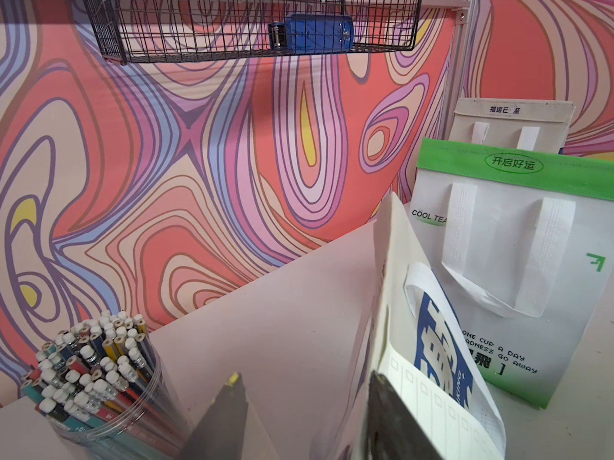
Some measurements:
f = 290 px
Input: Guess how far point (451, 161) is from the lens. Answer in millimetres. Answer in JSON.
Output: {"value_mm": 344}
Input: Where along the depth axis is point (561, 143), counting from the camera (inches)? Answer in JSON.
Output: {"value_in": 20.1}
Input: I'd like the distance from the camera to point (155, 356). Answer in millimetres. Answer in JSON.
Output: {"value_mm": 257}
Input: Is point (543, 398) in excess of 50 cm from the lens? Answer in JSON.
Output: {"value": false}
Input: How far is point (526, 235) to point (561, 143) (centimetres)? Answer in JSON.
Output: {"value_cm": 32.8}
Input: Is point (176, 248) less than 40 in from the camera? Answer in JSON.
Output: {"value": true}
